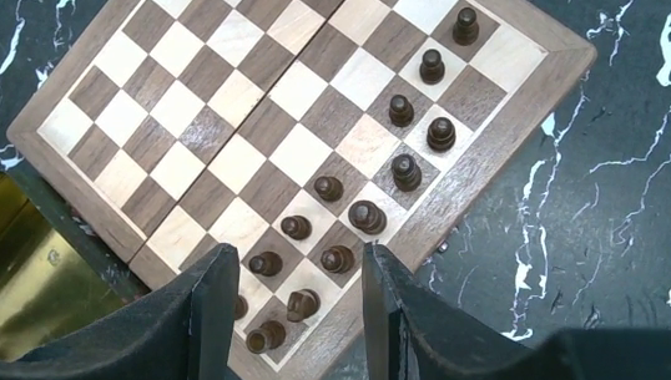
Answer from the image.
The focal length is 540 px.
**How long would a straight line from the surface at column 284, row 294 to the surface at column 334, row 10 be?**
Roughly 18.3 cm

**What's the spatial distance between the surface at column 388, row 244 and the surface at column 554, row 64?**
Roughly 14.4 cm

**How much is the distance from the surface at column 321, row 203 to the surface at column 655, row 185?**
Roughly 19.9 cm

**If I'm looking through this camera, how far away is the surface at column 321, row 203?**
Roughly 33.4 cm

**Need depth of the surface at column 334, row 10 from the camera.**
Roughly 34.9 cm

